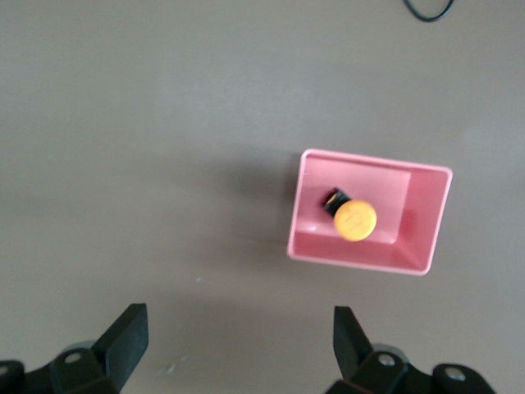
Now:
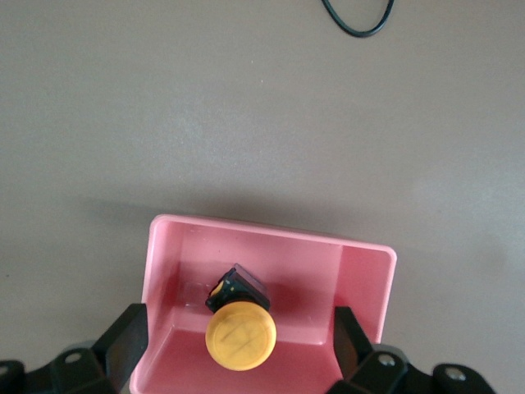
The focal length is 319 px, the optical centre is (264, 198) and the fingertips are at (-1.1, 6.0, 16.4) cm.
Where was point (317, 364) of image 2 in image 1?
[390, 252]
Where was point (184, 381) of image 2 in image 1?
[314, 253]
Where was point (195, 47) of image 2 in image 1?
[309, 36]
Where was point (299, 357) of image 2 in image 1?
[379, 248]
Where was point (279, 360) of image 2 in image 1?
[367, 249]
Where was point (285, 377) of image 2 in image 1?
[372, 257]
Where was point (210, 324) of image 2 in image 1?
[338, 213]
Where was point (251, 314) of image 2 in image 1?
[362, 207]
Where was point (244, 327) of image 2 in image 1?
[358, 214]
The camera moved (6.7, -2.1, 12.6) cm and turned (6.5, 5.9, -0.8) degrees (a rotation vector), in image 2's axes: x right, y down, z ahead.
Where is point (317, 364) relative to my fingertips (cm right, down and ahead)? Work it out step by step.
Match in image 1: (390, 252)
Lens distortion: small
With the camera's turn undone = (390, 252) rotated by (-6.5, -5.9, 0.8) degrees = (355, 289)
Shift in y = 289 - 364 = -75 px
Pixels from centre = 289 - 198 = 91 px
Depth = (focal length * move down - pixels from centre * move ahead) / shift = (319 * (-2.1) - 91 * 12.6) / (-75) = (-669.9 - 1146.6) / (-75) = -1816.5 / (-75) = 24.2 cm
Right of the camera ≈ 4.0 cm
Down from the camera ≈ 12.7 cm
Offset = (right, down, depth) - fingertips = (4.0, 12.7, 24.2) - (-1.1, 6.0, 16.4) = (5.1, 6.7, 7.8) cm
Between the fingers? no
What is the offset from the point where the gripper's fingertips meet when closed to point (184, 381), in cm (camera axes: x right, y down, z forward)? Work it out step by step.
Match in image 1: (314, 253)
Lens distortion: small
With the camera's turn undone = (314, 253) rotated by (-6.5, -5.9, 0.8) degrees = (281, 291)
Shift in x = 281 - 184 = 97 px
Pixels from centre = 281 - 264 = 17 px
Depth = (focal length * move right - pixels from centre * move ahead) / shift = (319 * 6.7 - 17 * 12.6) / 97 = (2137.3 - 214.2) / 97 = 1923.1 / 97 = 19.8 cm
Right of the camera ≈ -5.0 cm
Down from the camera ≈ 11.5 cm
Offset = (right, down, depth) - fingertips = (-5.0, 11.5, 19.8) - (-1.1, 6.0, 16.4) = (-3.9, 5.5, 3.4) cm
Between the fingers? no
